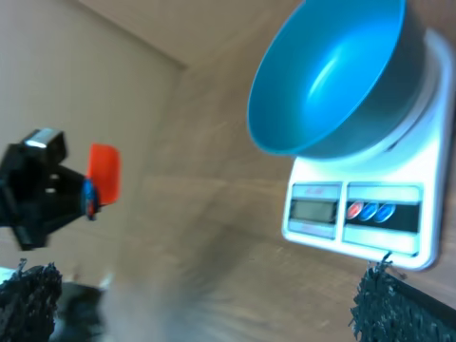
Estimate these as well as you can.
Approach-axis distance from fingertips to the bowl at pixel (328,77), please.
[1] 1121 mm [2] 271 mm [3] 698 mm [4] 435 mm
Answer:
2
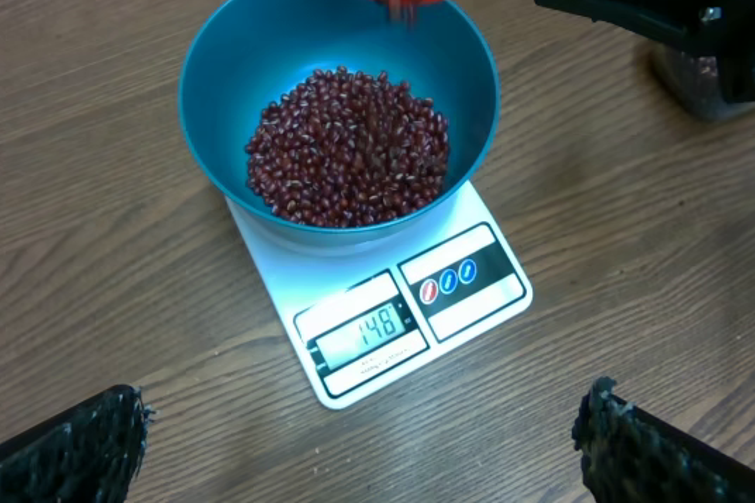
Approach-axis distance from fingertips to the flat white rectangular kitchen scale at pixel (486,297), please.
[1] 111 mm [2] 181 mm
Answer:
2
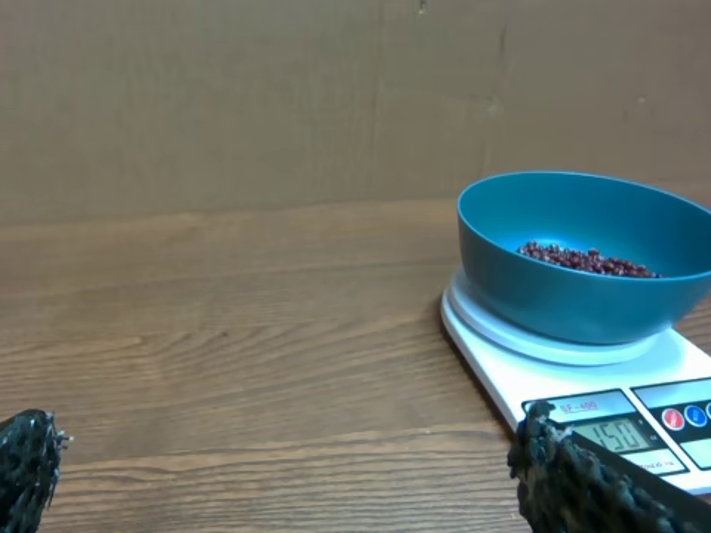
Approach-axis distance from fingertips to the scale at pixel (646,430), please.
[1] 276 mm [2] 138 mm
Answer:
2
